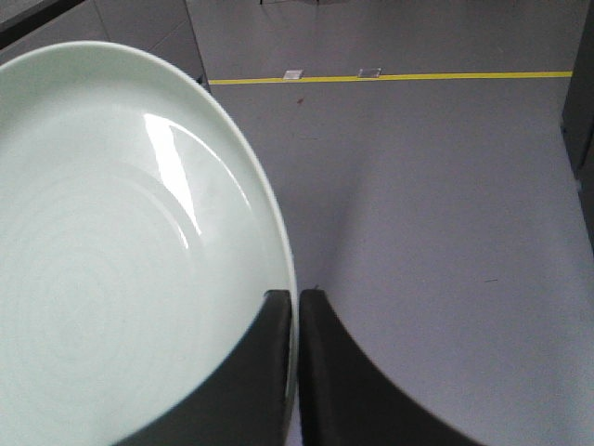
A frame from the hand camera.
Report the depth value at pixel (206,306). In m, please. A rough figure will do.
0.16 m

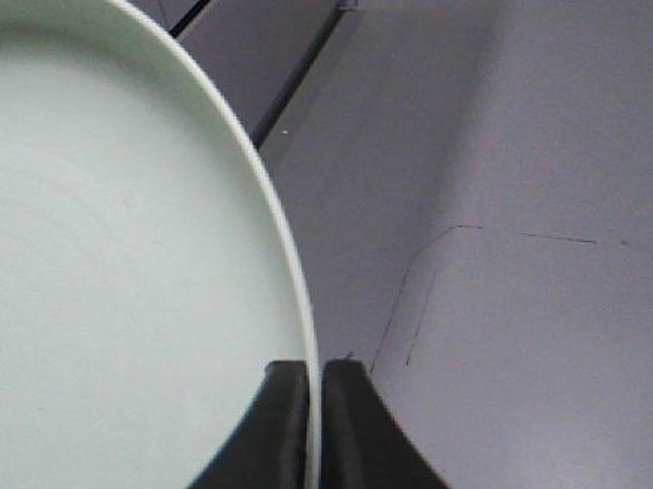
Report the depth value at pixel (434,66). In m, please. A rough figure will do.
2.24 m

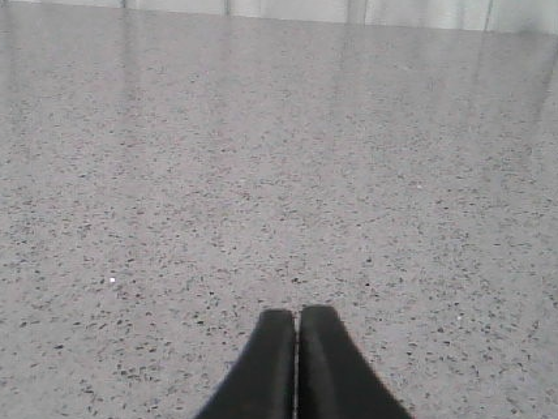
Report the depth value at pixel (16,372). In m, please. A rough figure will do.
0.24 m

